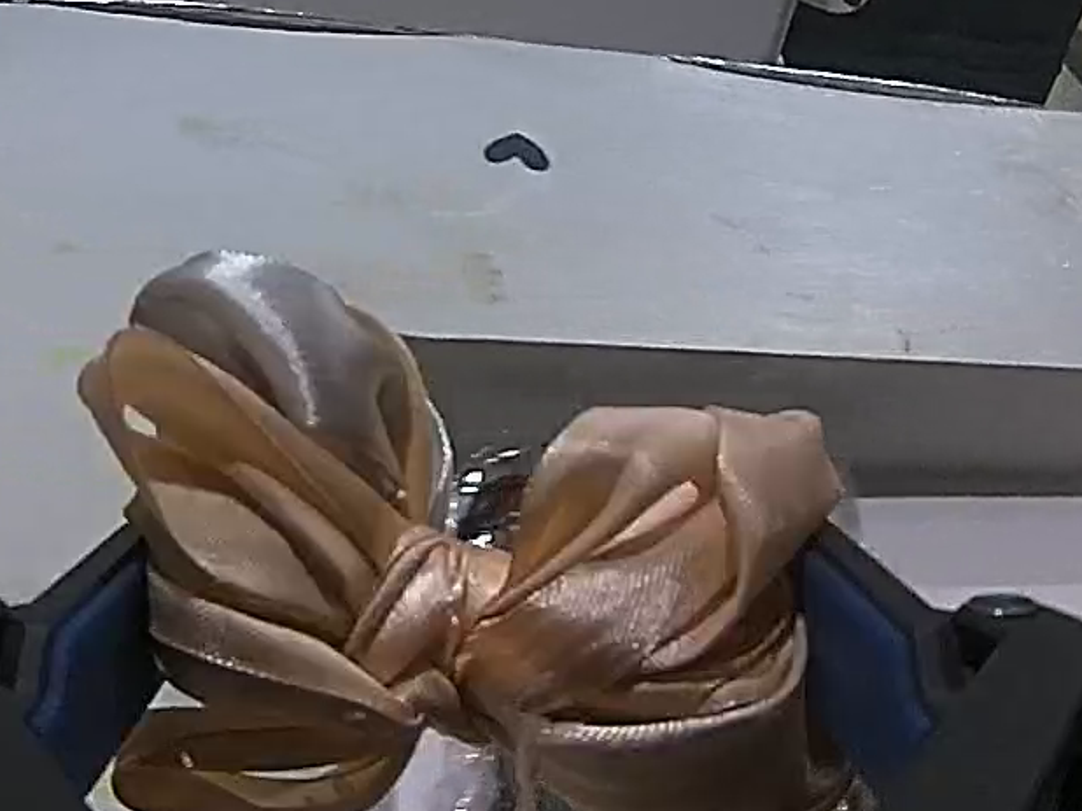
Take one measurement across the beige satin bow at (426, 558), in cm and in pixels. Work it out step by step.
True size ≈ 6.3 cm
Edges: (147, 547), (788, 574)
Size in pixels = sqrt((788 - 147)^2 + (574 - 547)^2) = 642 px
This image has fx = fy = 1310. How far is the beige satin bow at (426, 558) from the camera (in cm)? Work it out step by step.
Distance from the camera = focal length * true size / size in pixels = 1310 * 6.3 / 642 = 12.9 cm
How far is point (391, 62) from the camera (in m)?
0.601
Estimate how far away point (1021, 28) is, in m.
1.430
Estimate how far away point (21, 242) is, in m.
0.457
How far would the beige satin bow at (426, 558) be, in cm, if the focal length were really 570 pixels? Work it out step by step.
Distance from the camera = focal length * true size / size in pixels = 570 * 6.3 / 642 = 5.6 cm
